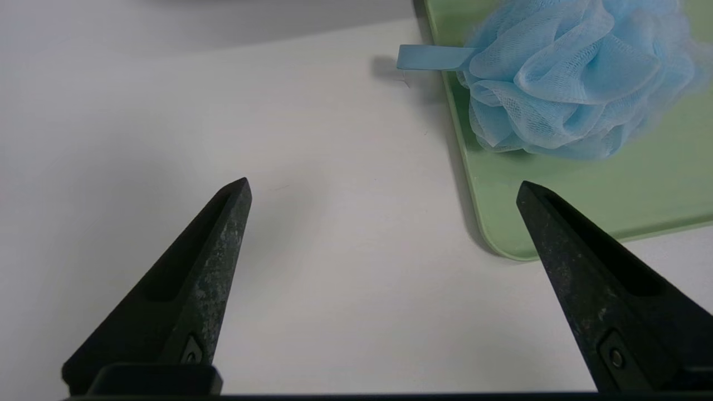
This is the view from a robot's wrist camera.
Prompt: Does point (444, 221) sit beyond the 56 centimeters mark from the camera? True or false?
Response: False.

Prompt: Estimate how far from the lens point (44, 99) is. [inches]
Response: 11.8 inches.

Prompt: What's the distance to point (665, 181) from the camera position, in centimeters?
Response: 29.6 centimeters.

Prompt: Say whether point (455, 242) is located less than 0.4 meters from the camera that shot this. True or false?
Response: True.

